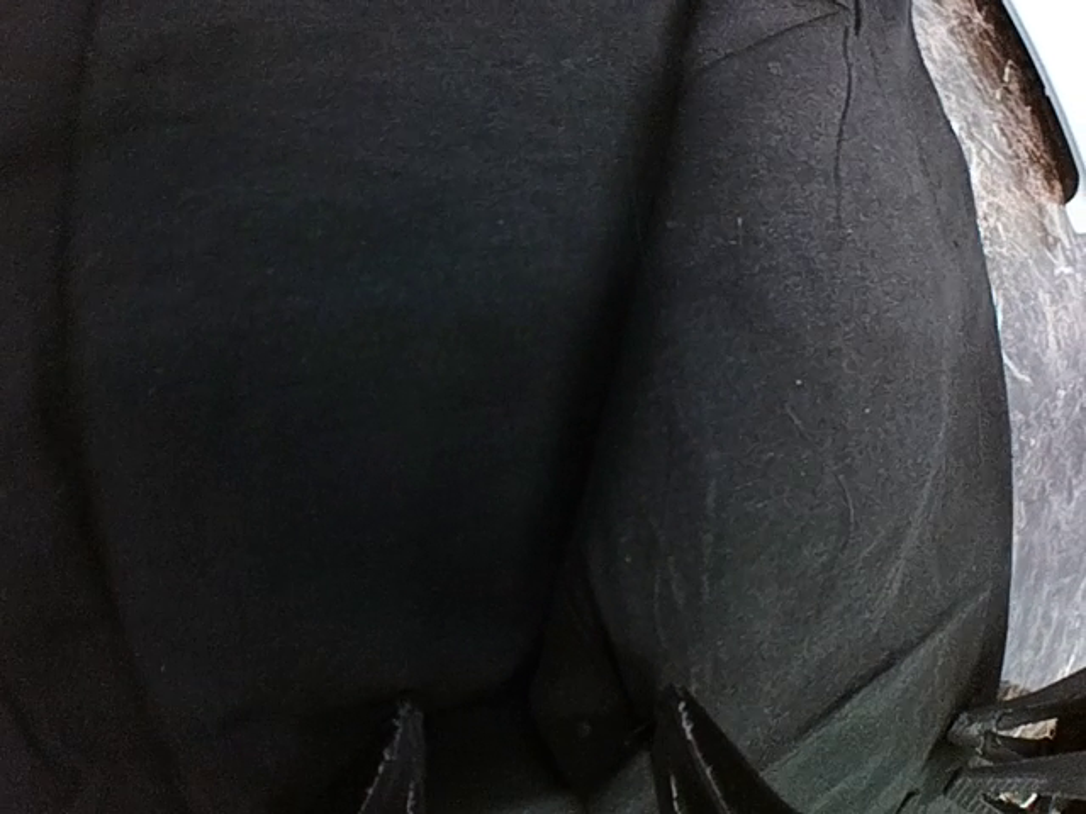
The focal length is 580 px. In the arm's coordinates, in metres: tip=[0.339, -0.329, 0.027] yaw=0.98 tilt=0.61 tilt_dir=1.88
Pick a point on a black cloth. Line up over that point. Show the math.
Black cloth: pixel (447, 304)
Spot straight below the gripper: (511, 687)
Gap right in the image ≈ -0.013 m
Gap up in the image ≈ 0.073 m
Image right, in the arm's axes = (cos(yaw), sin(yaw)) = (cos(0.98), sin(0.98)) = (0.557, 0.830)
Image up, in the arm's axes = (-sin(yaw), cos(yaw)) = (-0.830, 0.557)
Move = gap right × image right + gap up × image up = -0.013 × (0.557, 0.830) + 0.073 × (-0.830, 0.557) = (-0.068, 0.030) m
Goal = tip + move = (0.339, -0.329) + (-0.068, 0.030) = (0.271, -0.299) m
Distance to move = √((-0.068)² + 0.030²) = 0.074 m
Lined up already (within 0.02 m)? 0.074 ≥ 0.02, so no
